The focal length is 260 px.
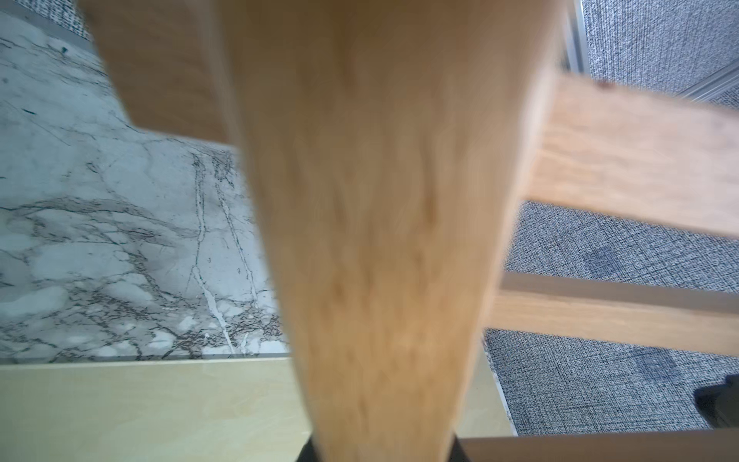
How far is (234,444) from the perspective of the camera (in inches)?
9.87

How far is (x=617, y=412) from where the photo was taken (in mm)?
616

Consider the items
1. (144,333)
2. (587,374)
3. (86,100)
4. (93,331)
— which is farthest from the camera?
(587,374)

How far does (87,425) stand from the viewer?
0.193 metres

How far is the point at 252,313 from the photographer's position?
0.316 metres

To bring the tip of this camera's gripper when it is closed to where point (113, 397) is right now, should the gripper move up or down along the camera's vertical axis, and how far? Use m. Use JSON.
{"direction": "down", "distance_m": 0.071}

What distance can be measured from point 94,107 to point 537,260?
0.966 meters

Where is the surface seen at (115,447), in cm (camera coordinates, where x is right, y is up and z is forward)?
(-20.2, -15.2, 19.8)

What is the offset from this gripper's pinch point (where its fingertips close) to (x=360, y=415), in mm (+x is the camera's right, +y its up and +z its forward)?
(-4, 12, -37)

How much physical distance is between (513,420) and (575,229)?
1.796 ft

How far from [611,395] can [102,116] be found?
106.0 centimetres

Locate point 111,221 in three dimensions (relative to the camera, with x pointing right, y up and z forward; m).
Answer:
(-0.261, 0.013, 0.253)

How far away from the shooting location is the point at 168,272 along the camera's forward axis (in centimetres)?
26.9

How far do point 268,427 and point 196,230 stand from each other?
22.5 centimetres

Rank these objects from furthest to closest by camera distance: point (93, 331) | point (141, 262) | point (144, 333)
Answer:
point (141, 262) → point (144, 333) → point (93, 331)

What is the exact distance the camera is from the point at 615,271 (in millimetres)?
670

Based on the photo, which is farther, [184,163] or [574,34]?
[574,34]

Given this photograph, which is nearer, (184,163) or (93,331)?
(93,331)

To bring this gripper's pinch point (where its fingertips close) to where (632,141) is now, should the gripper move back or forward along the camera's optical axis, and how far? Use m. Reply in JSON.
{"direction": "back", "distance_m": 0.044}

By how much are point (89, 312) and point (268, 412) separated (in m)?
0.185

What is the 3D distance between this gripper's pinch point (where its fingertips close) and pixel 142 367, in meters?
0.251

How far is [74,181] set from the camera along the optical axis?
0.245 meters

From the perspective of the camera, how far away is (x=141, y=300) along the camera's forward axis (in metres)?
0.245

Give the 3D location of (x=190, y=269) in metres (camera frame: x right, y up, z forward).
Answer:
(-0.208, -0.035, 0.286)

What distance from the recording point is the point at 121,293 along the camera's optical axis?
0.237 meters

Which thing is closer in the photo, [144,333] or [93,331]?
[93,331]

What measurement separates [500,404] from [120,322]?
80.4cm
